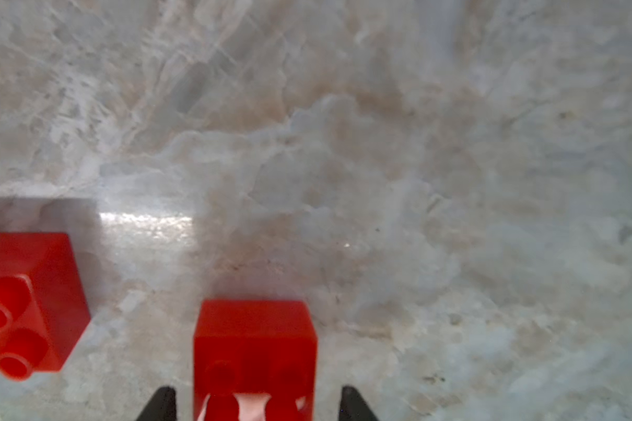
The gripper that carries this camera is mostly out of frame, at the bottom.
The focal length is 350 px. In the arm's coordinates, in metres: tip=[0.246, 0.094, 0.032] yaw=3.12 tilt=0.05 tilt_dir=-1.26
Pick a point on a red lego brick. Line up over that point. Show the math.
Red lego brick: at (1, 303)
Spot straight below the gripper: (266, 406)
Gap right in the image ≈ -0.063 m
Gap up in the image ≈ 0.031 m
Image right, in the arm's axes = (cos(yaw), sin(yaw)) = (cos(3.12), sin(3.12)) = (-1.000, 0.022)
Image up, in the arm's axes = (-sin(yaw), cos(yaw)) = (-0.022, -1.000)
Move = gap right · image right + gap up · image up = -0.063 · (-1.000, 0.022) + 0.031 · (-0.022, -1.000) = (0.062, -0.032) m
Target = tip + move = (0.246, 0.094) + (0.062, -0.032) = (0.308, 0.062) m
Distance to move = √(0.062² + (-0.032)²) = 0.070 m
Lined up already (within 0.02 m)? 0.070 ≥ 0.02, so no
